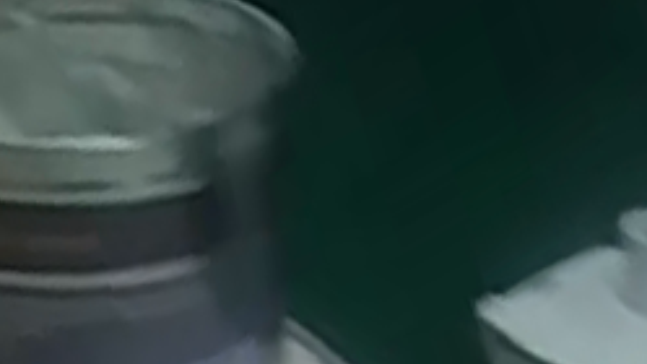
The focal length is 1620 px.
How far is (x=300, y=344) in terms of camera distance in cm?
51.7

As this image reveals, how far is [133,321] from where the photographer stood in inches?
17.38

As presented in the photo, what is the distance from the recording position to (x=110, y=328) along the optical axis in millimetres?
440

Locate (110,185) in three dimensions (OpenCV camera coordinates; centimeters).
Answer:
(-5.5, 0.1, 41.8)

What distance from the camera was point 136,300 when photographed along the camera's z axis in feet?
1.439

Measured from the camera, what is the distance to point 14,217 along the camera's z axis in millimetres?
417

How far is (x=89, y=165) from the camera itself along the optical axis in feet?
1.342

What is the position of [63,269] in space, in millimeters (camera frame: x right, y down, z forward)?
(-69, 23, 425)

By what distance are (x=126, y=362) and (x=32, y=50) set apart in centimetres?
13.9

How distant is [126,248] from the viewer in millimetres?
430

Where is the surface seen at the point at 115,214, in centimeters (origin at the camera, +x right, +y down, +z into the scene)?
(-5.5, 0.9, 42.4)

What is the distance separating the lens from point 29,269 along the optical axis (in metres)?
0.426

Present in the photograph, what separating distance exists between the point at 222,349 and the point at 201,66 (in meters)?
0.100

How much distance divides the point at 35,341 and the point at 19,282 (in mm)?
17

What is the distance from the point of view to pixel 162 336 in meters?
0.454

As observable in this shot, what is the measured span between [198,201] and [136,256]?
23 mm

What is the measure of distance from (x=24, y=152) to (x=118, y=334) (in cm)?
6.1
